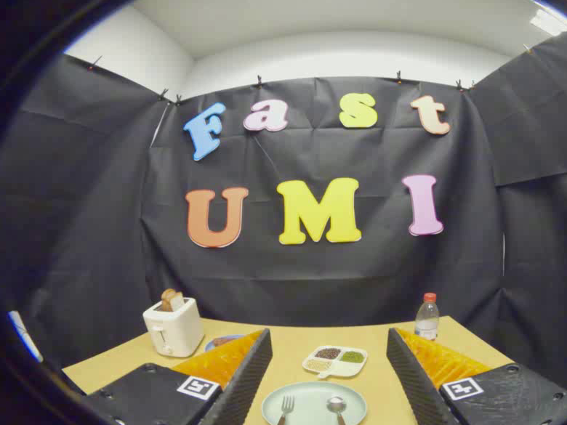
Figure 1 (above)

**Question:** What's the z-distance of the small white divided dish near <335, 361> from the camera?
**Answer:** I'd say 49.0 cm.

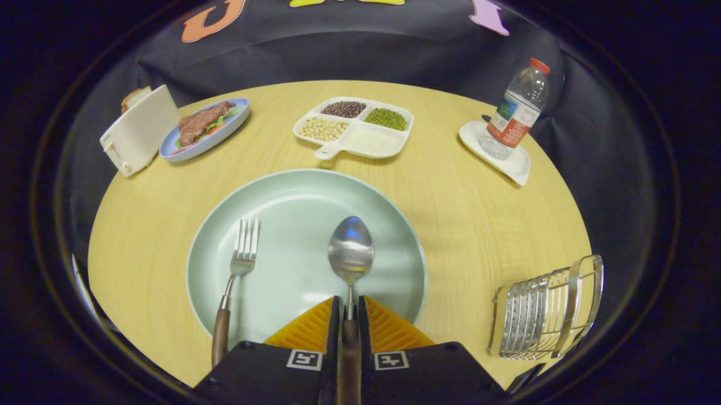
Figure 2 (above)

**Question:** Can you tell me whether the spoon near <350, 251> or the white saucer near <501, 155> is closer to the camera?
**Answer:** The spoon sits closer.

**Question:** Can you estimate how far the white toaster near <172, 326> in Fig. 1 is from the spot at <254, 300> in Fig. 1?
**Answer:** Approximately 51.9 cm.

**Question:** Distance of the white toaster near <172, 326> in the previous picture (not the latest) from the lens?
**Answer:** The white toaster near <172, 326> in the previous picture (not the latest) sits about 50.5 cm away.

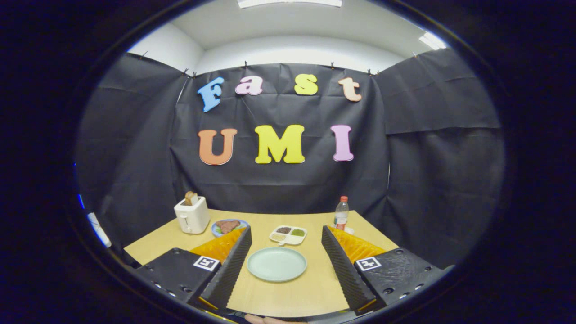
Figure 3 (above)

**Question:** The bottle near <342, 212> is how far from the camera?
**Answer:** Roughly 56.9 cm.

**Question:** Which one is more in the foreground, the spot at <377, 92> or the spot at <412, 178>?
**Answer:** The nearer one is the spot at <412, 178>.

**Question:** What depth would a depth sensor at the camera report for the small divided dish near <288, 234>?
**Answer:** Estimated at 60.8 cm.

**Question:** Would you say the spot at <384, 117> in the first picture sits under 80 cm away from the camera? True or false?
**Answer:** false

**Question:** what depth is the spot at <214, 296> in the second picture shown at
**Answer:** Estimated at 11.6 cm.

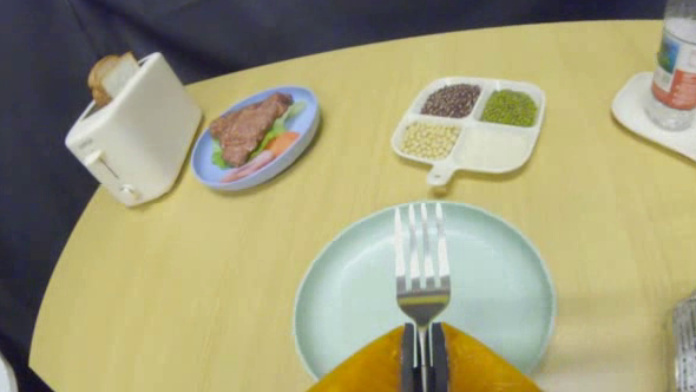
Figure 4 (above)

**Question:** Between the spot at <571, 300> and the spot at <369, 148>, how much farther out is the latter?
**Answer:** By about 20.8 cm.

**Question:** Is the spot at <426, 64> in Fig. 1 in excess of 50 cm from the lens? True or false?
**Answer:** true

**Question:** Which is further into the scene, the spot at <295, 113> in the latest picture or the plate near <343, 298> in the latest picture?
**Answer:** The farther one is the spot at <295, 113> in the latest picture.

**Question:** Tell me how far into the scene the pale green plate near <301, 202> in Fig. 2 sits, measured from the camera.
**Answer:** About 18.7 cm from the camera.

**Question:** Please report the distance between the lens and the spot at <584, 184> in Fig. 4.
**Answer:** 30.7 cm, roughly.

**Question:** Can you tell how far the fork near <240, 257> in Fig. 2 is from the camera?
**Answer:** Depth: 14.5 cm.

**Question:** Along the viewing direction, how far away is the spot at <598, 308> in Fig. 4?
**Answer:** It's roughly 22.7 cm from the lens.

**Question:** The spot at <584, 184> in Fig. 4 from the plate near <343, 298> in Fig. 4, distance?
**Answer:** Around 25.0 cm.

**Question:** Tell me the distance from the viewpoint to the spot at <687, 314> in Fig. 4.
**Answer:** It's roughly 17.3 cm from the lens.

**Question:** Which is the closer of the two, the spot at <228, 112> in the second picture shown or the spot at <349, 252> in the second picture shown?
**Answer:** Looks like the spot at <349, 252> in the second picture shown.

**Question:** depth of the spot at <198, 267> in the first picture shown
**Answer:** About 103.5 cm from the camera.

